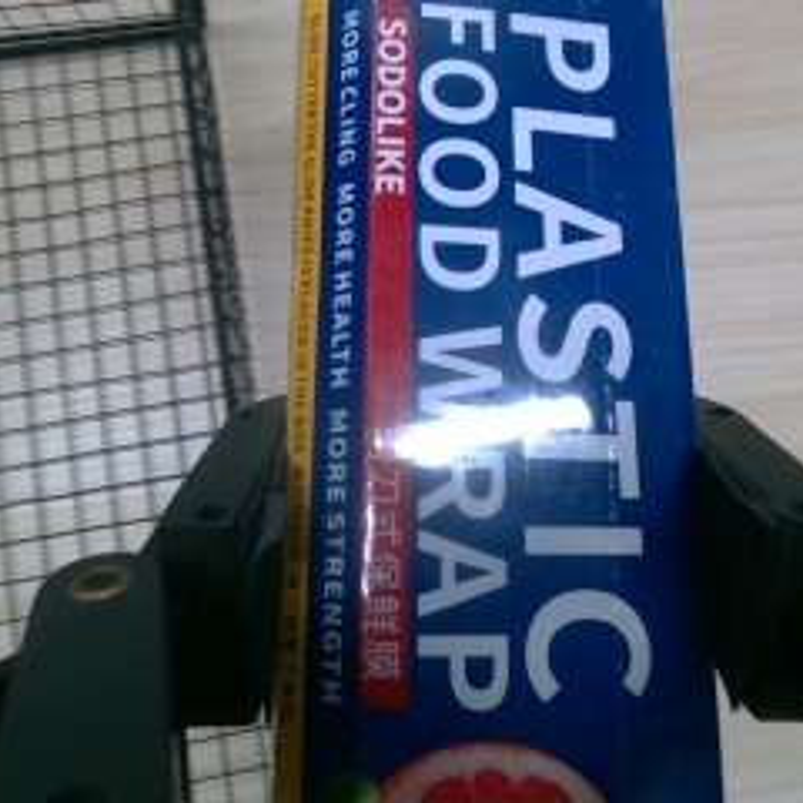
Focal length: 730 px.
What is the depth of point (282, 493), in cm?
8.6
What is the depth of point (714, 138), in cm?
29.5
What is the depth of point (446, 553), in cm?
8.3
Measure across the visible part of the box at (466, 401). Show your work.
Actual span ≈ 5.0 cm
Endpoints: (292, 401), (690, 401)
Span in the image = 690 − 292 = 398 px
